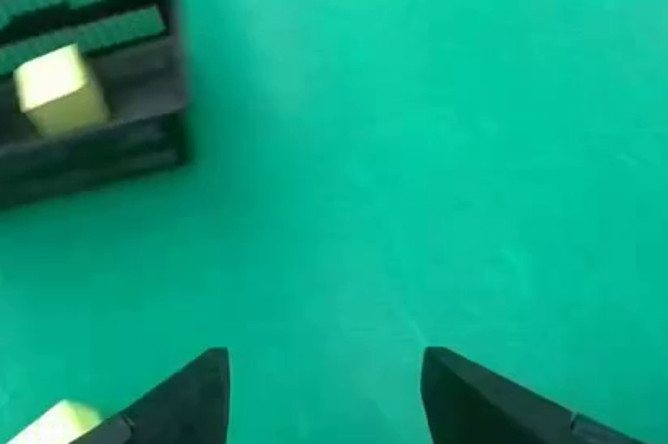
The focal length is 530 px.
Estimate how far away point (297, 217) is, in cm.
23.8
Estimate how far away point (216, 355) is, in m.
0.102
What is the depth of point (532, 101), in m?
0.243
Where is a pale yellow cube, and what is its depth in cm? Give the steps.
Location: (57, 86)
Edge pixels: (20, 106), (97, 80)
Apparent size = √((97 - 20)² + (106 - 80)²) = 81 px
True size ≈ 3.8 cm
Distance from the camera = focal length · true size / apparent size = 530 · 3.8 / 81 = 24.9 cm
